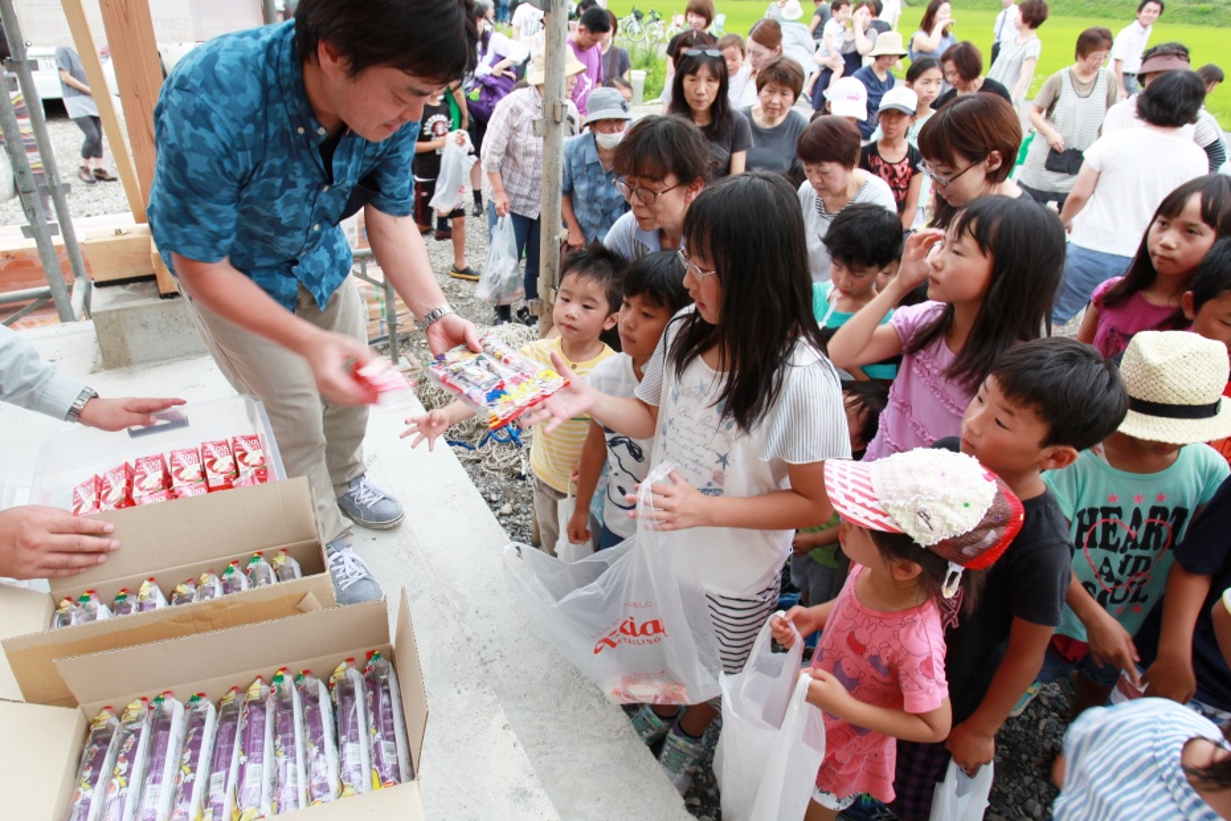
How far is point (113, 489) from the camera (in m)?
2.01
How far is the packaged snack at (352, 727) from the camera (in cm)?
150.1
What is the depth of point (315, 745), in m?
1.48
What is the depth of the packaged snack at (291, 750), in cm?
146.0
